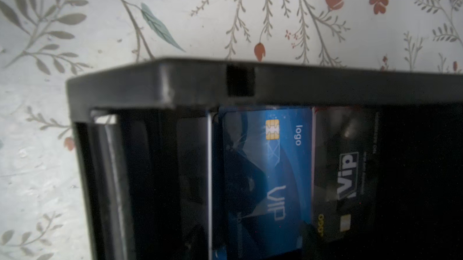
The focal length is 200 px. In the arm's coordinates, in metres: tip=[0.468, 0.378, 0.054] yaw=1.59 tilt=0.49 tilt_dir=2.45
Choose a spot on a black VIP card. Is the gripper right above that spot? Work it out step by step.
Black VIP card: pixel (343, 172)
Where the gripper would land: (238, 199)
Offset right in the picture ≈ 0.064 m
Offset up in the picture ≈ 0.019 m
Picture right, in the arm's axes = (cos(yaw), sin(yaw)) = (cos(1.59), sin(1.59)) = (-0.019, 1.000)
Picture up, in the arm's axes = (-sin(yaw), cos(yaw)) = (-1.000, -0.019)
Move = offset right * picture right + offset up * picture up = 0.064 * (-0.019, 1.000) + 0.019 * (-1.000, -0.019) = (-0.020, 0.064) m
New position = tip + move = (0.468, 0.378) + (-0.020, 0.064) = (0.448, 0.442) m
Distance to move = sqrt((-0.020)^2 + 0.064^2) = 0.067 m
Lined up (within 0.02 m)? 0.067 >= 0.02, so no
